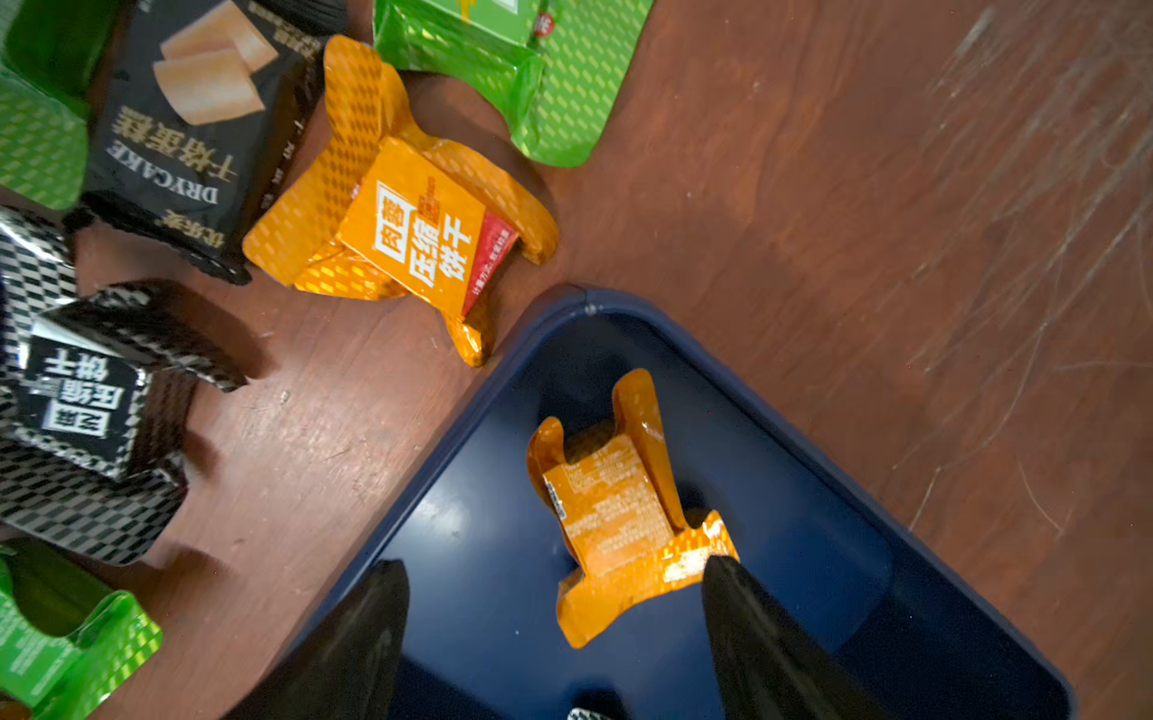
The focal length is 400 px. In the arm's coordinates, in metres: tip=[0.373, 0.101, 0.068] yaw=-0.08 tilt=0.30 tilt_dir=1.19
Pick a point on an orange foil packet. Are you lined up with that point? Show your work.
Orange foil packet: pixel (615, 518)
Spot straight below the gripper: (554, 506)
Error right in the picture: about 0.020 m
Error up in the picture: about -0.004 m
Picture right, in the arm's axes = (cos(yaw), sin(yaw)) = (cos(-0.08), sin(-0.08)) = (0.997, -0.080)
Picture up, in the arm's axes = (-sin(yaw), cos(yaw)) = (0.080, 0.997)
Move = error right * picture right + error up * picture up = 0.020 * (0.997, -0.080) + (-0.004) * (0.080, 0.997) = (0.020, -0.006) m
New position = tip + move = (0.373, 0.101) + (0.020, -0.006) = (0.393, 0.095) m
Length of the move = sqrt(0.020^2 + (-0.006)^2) = 0.021 m
Lined up (within 0.02 m)? 0.021 >= 0.02, so no
